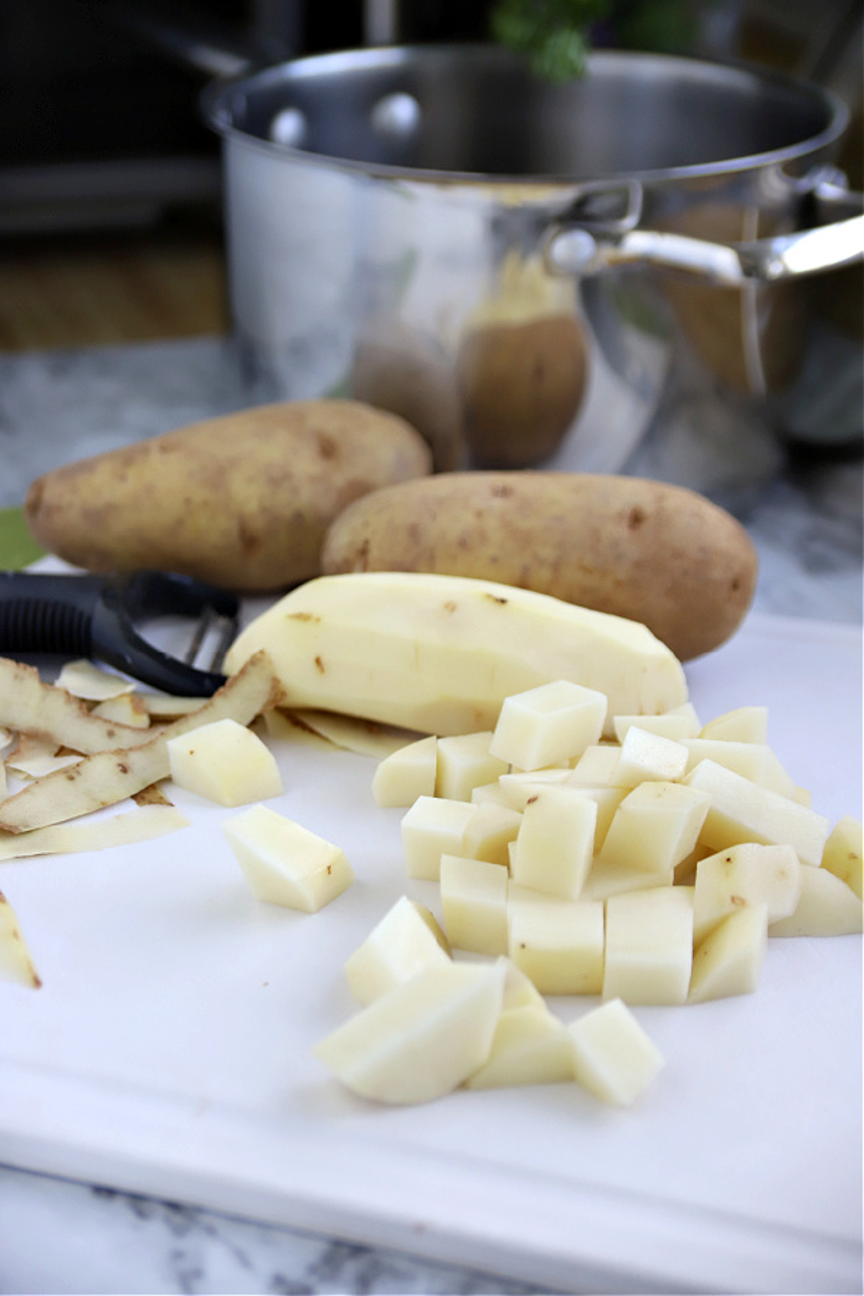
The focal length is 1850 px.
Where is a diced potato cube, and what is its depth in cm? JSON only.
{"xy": [419, 1034], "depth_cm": 40.0}
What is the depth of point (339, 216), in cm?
59.7
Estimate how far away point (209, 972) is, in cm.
44.1
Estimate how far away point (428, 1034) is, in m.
0.401
